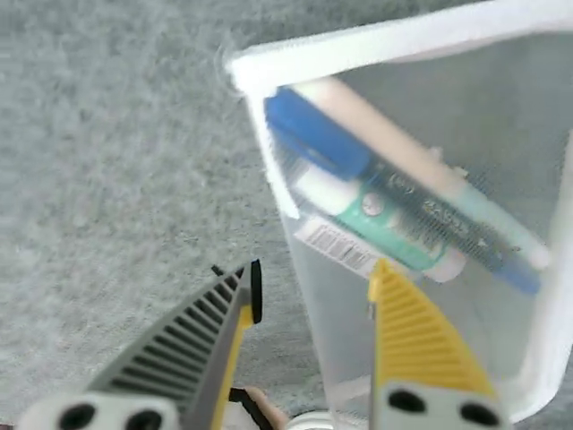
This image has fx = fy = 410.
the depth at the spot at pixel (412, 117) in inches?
Maybe 6.0 inches.
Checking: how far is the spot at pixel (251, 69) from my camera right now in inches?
It's 5.3 inches away.
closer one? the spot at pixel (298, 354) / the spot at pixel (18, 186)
It looks like the spot at pixel (18, 186) is nearer.
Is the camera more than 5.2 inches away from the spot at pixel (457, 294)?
Yes.
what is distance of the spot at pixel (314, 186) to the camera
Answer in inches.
Close to 6.1 inches.
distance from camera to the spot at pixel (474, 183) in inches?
Depth: 6.6 inches.
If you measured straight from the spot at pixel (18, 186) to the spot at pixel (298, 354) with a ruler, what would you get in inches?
approx 6.6 inches
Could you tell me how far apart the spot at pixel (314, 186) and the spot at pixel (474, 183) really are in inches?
About 2.7 inches, straight-line.
